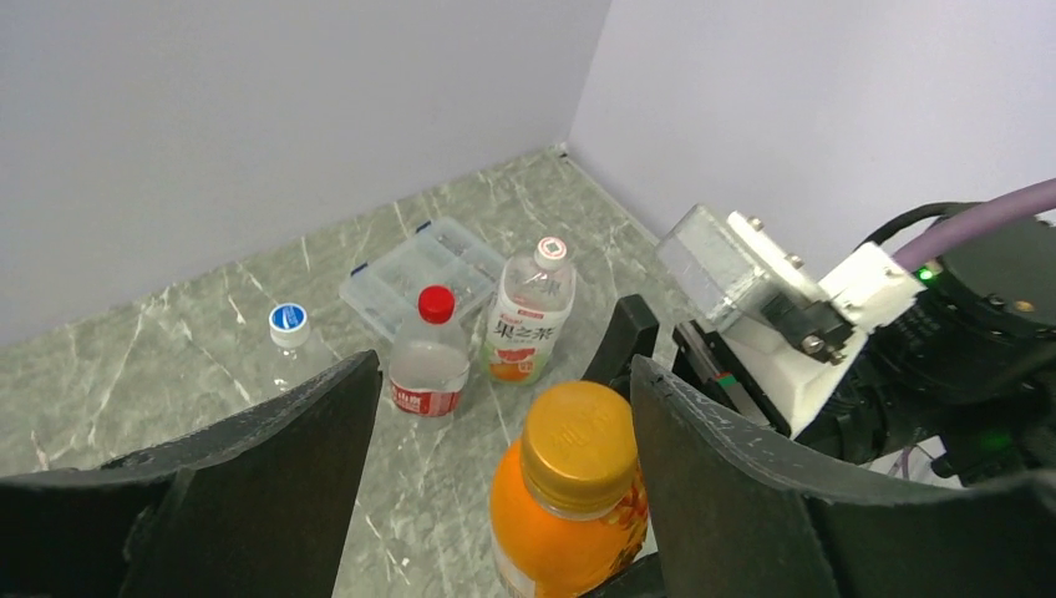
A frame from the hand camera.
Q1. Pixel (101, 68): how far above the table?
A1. 28.3 cm

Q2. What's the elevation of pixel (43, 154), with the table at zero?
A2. 21.2 cm

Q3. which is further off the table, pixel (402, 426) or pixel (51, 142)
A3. Pixel (51, 142)

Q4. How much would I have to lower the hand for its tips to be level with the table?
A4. 48.0 cm

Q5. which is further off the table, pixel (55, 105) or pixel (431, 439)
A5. Pixel (55, 105)

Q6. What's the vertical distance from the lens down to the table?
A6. 60.8 cm

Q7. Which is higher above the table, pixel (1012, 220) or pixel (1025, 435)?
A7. Pixel (1012, 220)

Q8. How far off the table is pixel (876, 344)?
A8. 46.0 cm

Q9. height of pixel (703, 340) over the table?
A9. 44.2 cm

